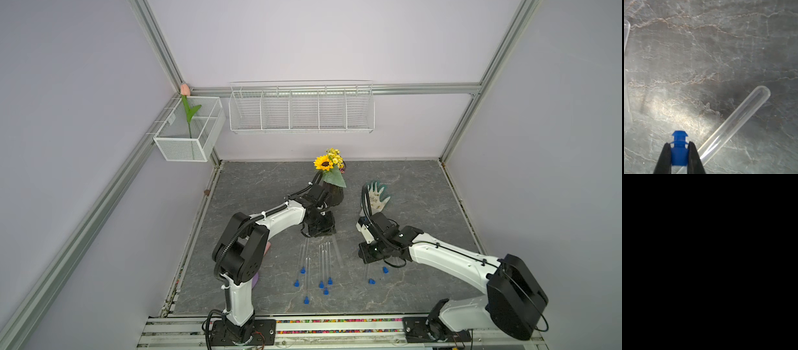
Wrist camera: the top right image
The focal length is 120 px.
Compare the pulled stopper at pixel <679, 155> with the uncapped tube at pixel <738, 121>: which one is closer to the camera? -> the pulled stopper
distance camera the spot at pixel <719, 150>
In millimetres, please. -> about 153 mm
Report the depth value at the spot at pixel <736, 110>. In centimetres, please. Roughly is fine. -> about 14 cm
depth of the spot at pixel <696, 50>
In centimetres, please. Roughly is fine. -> about 14 cm
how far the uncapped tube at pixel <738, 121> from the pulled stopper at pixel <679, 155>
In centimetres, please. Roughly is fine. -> about 8 cm
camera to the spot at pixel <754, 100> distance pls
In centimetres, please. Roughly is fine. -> about 14 cm
